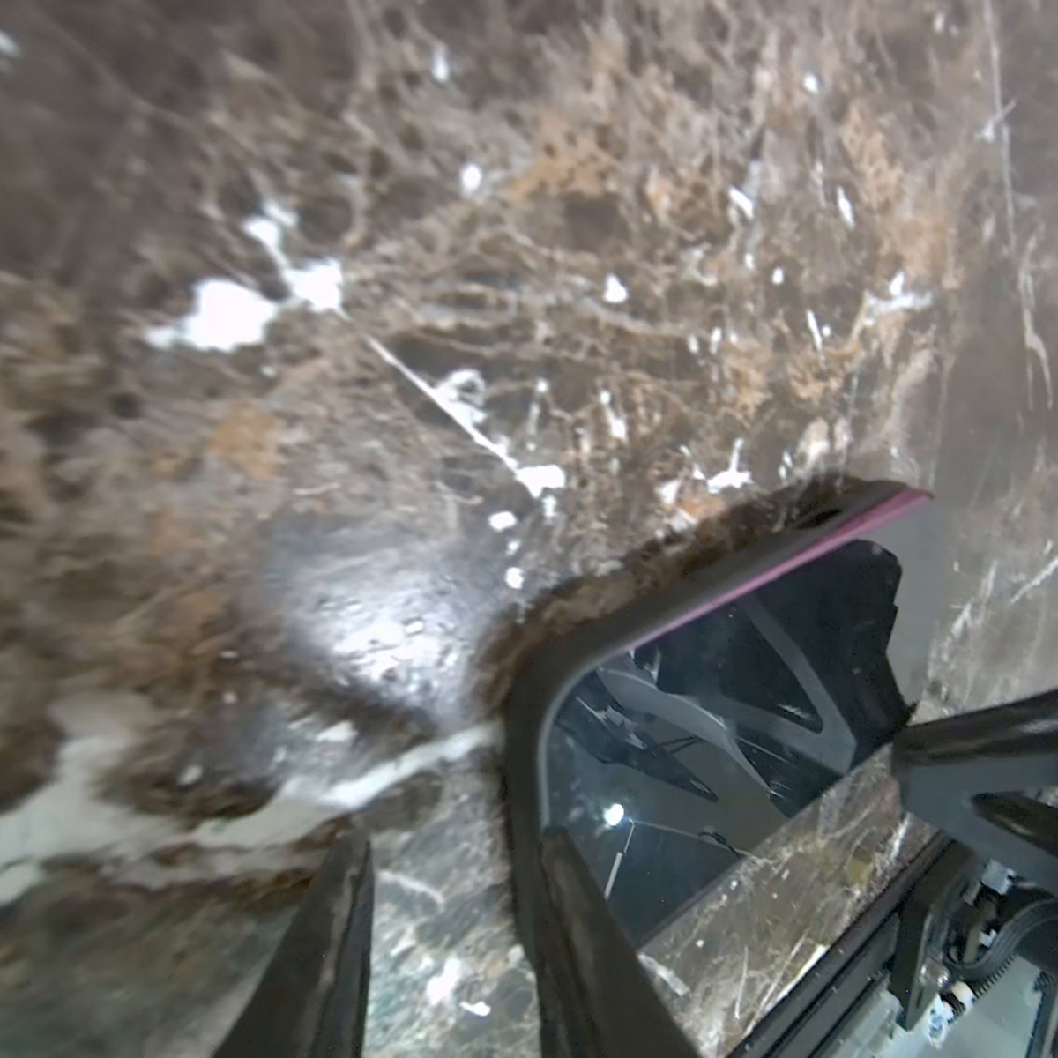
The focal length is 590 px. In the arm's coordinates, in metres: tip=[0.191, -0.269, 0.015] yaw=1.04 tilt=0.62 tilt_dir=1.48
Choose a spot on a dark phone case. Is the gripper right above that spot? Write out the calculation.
Dark phone case: pixel (523, 707)
Where the gripper would land: (409, 832)
Offset right in the image ≈ 0.021 m
Offset up in the image ≈ 0.018 m
Image right, in the arm's axes = (cos(yaw), sin(yaw)) = (cos(1.04), sin(1.04)) = (0.506, 0.862)
Image up, in the arm's axes = (-sin(yaw), cos(yaw)) = (-0.862, 0.506)
Move = offset right × image right + offset up × image up = 0.021 × (0.506, 0.862) + 0.018 × (-0.862, 0.506) = (-0.005, 0.027) m
New position = tip + move = (0.191, -0.269) + (-0.005, 0.027) = (0.186, -0.242) m
Distance to move = √((-0.005)² + 0.027²) = 0.027 m
Lined up (within 0.02 m)? 0.027 ≥ 0.02, so no
